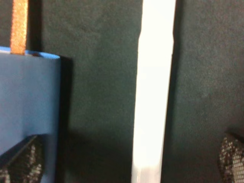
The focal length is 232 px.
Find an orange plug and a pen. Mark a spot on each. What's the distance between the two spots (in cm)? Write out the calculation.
Orange plug: pixel (19, 27), depth ≈ 11.0 cm
Pen: pixel (152, 95), depth ≈ 11.8 cm
Gap across the image ≈ 7.1 cm
Depth gap = 11.8 − 11.0 = 0.8 cm
Distance = √(gap across the image² + depth gap²) = √(7.1² + 0.8²) = 7.1 cm
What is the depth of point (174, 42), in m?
0.12
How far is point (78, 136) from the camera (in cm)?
13.5
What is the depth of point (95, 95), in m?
0.13
